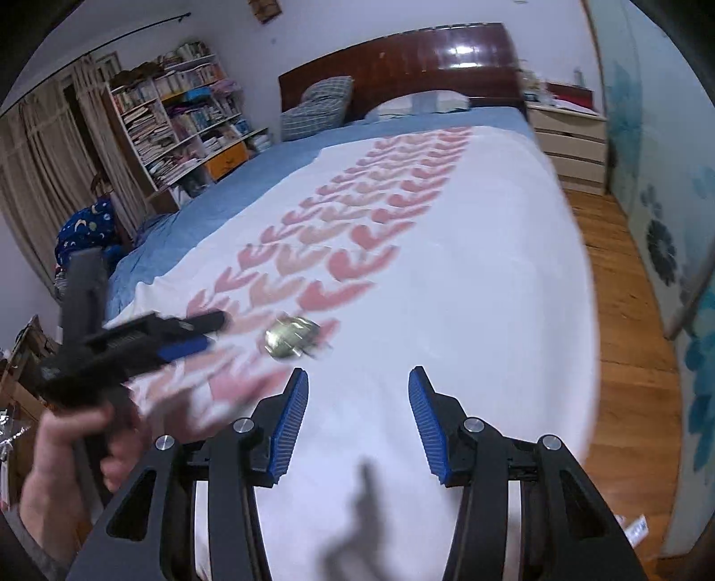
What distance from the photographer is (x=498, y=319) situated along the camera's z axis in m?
0.222

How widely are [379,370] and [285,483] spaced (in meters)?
0.116

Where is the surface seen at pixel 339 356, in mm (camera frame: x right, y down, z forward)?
(-17, 45, 243)

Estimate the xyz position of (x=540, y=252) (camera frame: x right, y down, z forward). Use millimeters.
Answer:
(216, -64, 270)

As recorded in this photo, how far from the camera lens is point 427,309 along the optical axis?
0.841 feet

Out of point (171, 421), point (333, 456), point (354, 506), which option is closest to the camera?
point (354, 506)

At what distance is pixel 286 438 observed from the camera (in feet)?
0.274

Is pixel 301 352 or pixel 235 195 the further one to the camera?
pixel 235 195

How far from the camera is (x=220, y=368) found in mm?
278

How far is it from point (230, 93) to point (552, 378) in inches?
122.22

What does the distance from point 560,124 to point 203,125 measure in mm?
2786

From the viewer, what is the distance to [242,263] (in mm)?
504

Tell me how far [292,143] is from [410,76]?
0.926 metres

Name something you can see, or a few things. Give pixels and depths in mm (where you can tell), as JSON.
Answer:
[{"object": "bookshelf", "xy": [178, 116], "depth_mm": 1581}, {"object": "dark wooden headboard", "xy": [402, 58]}, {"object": "paper scrap", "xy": [634, 529]}]

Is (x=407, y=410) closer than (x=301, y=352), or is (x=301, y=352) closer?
(x=407, y=410)

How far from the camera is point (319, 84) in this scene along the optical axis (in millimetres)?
1501

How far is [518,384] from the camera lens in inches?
7.01

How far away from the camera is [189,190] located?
174.7cm
